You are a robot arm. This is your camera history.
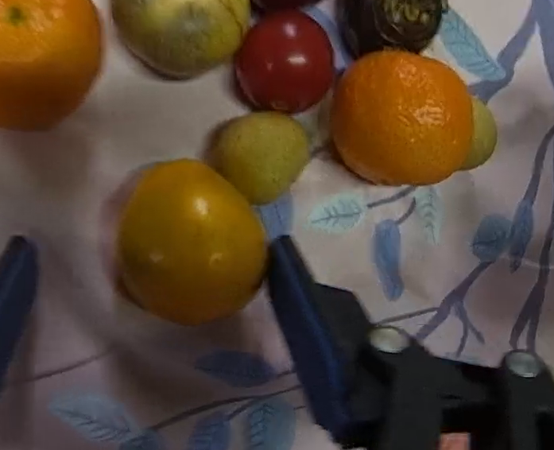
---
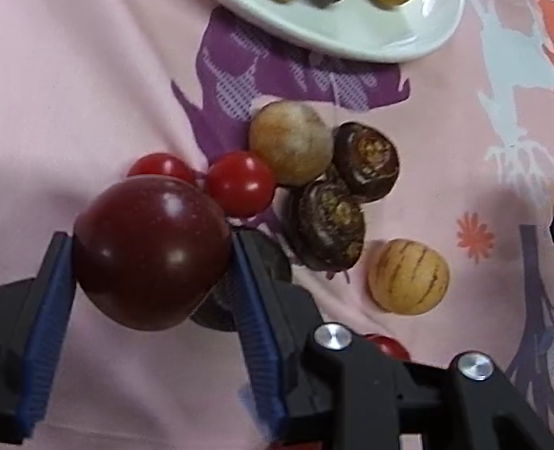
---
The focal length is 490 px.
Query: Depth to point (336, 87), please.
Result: 27.3 cm
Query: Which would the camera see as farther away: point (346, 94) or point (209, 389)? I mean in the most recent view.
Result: Point (346, 94)
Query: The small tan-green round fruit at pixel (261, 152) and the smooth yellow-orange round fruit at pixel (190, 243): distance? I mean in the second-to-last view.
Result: 3.6 cm
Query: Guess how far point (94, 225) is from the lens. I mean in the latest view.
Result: 10.8 cm
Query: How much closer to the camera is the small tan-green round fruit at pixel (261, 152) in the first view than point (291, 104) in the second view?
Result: 8.8 cm
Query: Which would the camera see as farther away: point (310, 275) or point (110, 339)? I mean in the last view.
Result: Point (310, 275)
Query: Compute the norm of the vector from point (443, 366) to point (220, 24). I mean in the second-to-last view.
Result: 9.9 cm
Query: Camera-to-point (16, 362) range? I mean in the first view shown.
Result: 12.0 cm
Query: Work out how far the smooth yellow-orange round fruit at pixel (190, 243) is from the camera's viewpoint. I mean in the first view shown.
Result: 11.2 cm
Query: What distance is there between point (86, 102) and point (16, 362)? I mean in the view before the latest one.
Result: 8.0 cm
